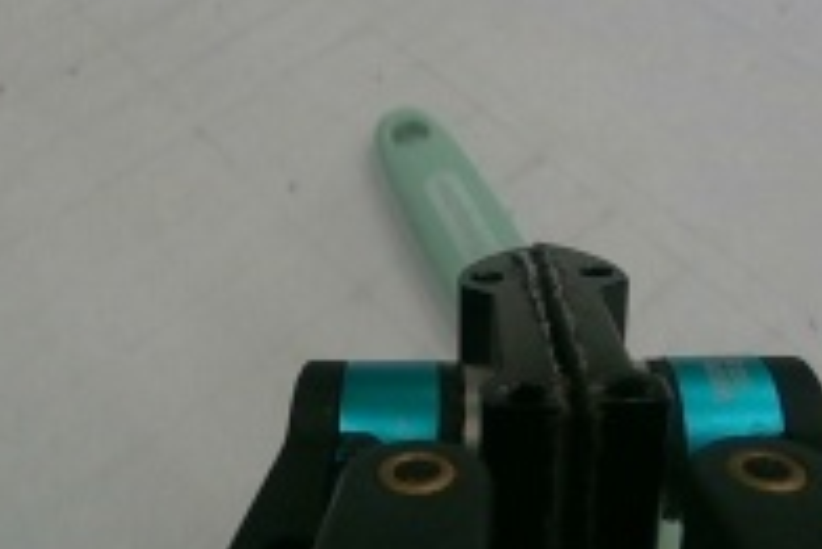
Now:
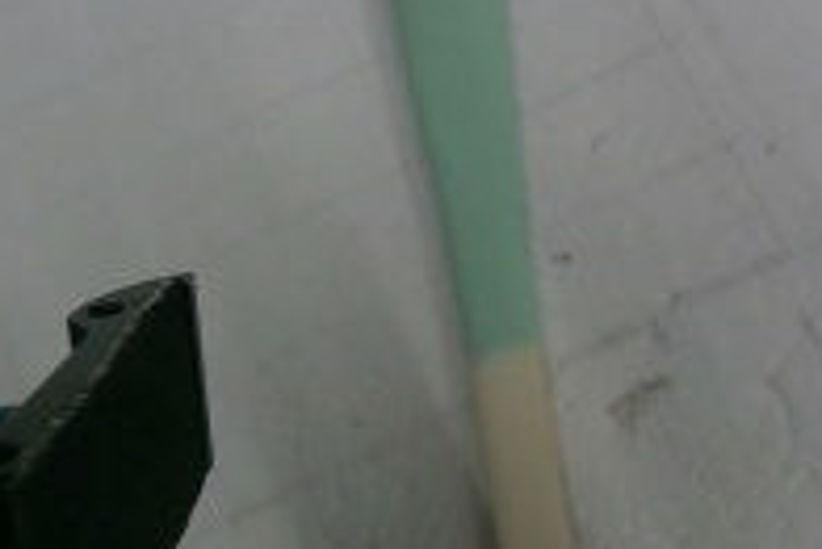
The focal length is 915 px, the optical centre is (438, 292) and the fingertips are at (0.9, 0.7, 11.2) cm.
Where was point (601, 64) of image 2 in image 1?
[641, 296]
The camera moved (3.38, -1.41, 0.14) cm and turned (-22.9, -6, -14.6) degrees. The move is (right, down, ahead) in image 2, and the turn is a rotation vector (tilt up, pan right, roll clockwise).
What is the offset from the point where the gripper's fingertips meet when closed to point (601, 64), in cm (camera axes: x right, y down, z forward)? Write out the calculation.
Same point in image 1: (641, 296)
Lens distortion: small
Corrected for the turn = (641, 296) rotated by (22.9, 6, 14.6) degrees = (804, -19)
Shift in x = 804 - 601 = 203 px
Pixels from centre = 804 - 438 = 366 px
Depth = (focal length * move right - pixels from centre * move ahead) / shift = (915 * 3.38 - 366 * 0.14) / 203 = (3092.7 - 51.24) / 203 = 3041.46 / 203 = 15.0 cm
Right of the camera = (x - centre x) * depth / focal length = (601 - 438) * 15.0 / 915 = 2.7 cm
Down from the camera = (y - centre y) * depth / focal length = (64 - 292) * 15.0 / 915 = -3.7 cm
Offset = (right, down, depth) - fingertips = (2.7, -3.7, 15.0) - (0.9, 0.7, 11.2) = (1.8, -4.4, 3.8) cm
Between the fingers? no
